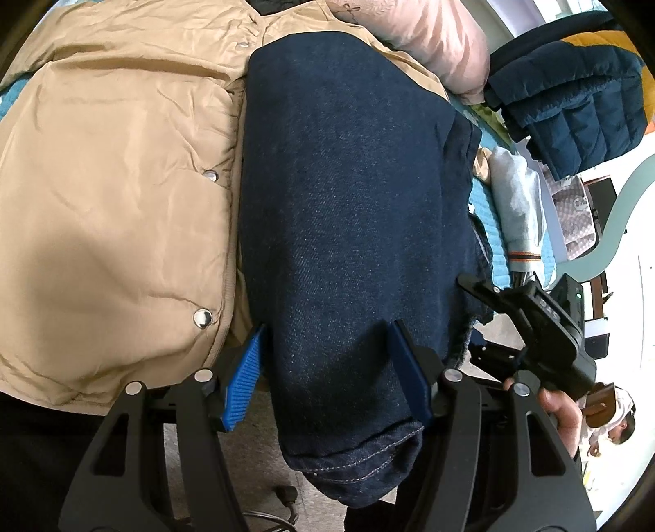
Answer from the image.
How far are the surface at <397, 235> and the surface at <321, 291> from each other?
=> 59 millimeters
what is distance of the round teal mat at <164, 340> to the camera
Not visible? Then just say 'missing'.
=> missing
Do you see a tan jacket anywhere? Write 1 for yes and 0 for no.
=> 1
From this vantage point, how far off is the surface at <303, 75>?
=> 127 millimeters
